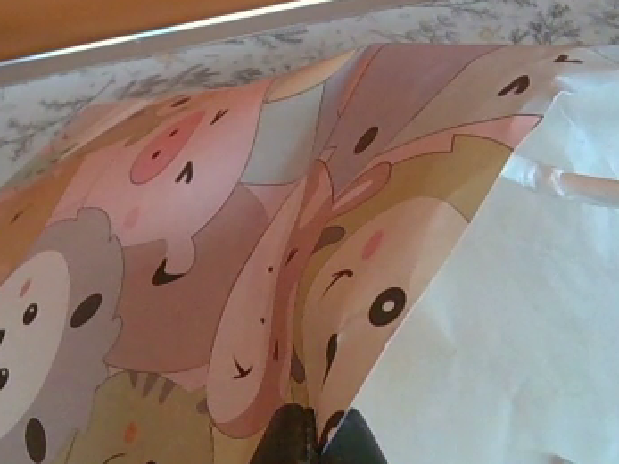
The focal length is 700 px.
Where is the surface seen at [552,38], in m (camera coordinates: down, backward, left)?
(-0.134, -0.475, -0.168)

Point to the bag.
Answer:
(88, 309)

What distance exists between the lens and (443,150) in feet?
0.381

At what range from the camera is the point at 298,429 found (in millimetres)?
84

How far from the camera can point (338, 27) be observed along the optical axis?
0.480m

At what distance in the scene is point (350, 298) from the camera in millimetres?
102

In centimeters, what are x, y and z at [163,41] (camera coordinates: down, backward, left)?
(-13.3, -48.0, 10.2)

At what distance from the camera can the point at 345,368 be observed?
3.67 inches

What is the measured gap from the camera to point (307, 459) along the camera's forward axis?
0.077 meters

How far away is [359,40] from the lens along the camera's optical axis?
1.553ft

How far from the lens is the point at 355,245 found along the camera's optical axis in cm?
11.2
